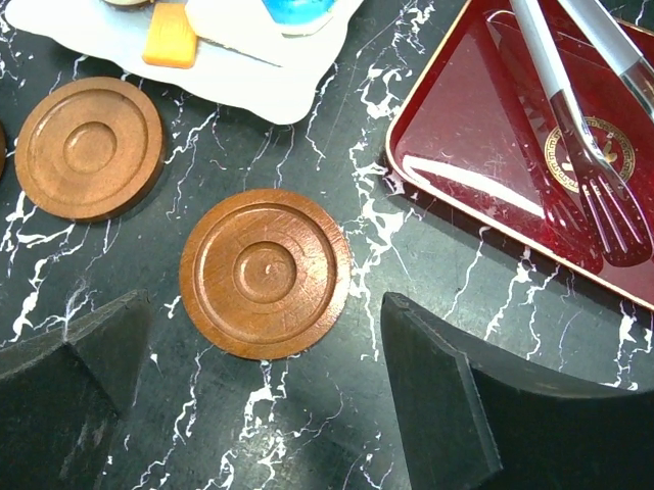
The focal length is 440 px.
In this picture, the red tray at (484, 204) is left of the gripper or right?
right
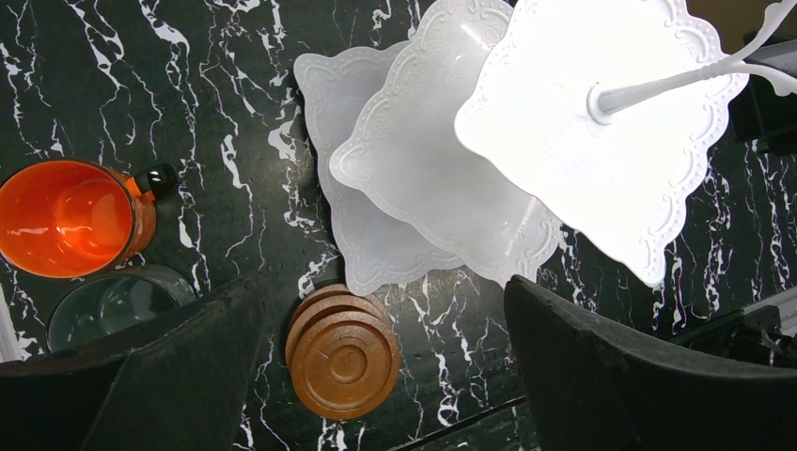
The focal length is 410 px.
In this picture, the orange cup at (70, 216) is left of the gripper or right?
left
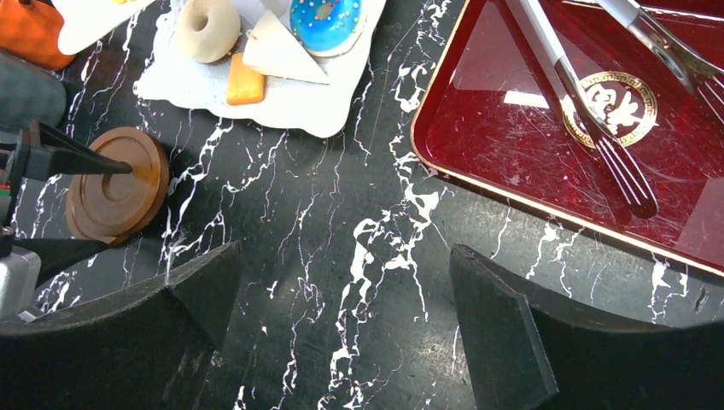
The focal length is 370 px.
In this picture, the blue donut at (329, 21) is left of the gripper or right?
left
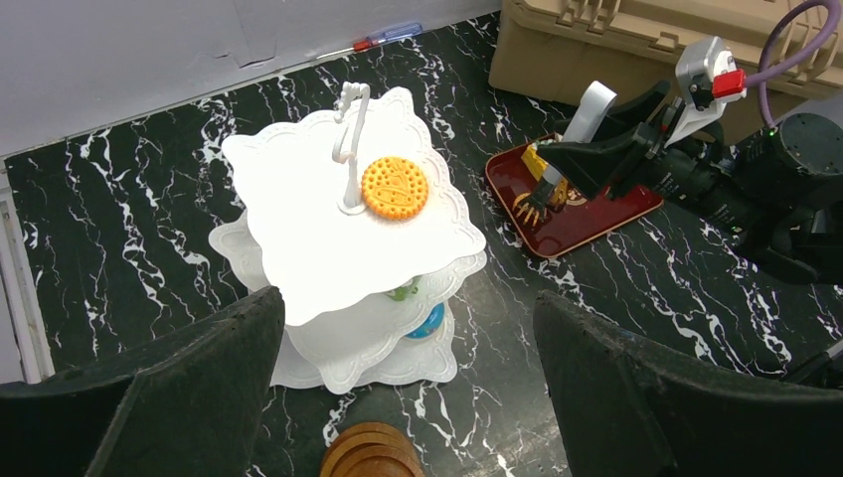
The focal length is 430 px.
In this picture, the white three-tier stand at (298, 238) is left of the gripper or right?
left
